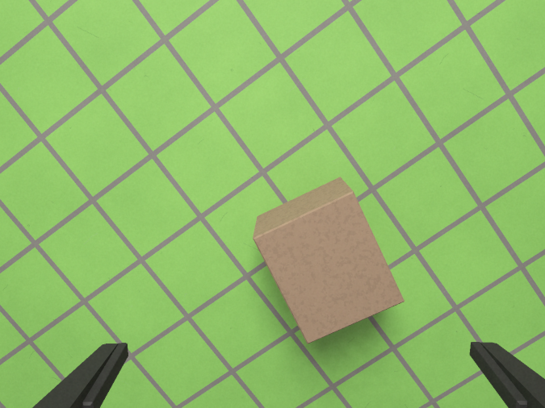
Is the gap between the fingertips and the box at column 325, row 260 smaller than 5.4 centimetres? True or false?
false
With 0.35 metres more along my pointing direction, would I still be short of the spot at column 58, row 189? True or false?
false
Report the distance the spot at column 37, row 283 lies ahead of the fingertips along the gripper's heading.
165 millimetres along the approach axis.
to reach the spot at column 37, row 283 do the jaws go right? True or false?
false
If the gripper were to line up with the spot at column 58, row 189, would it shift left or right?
Should be left.
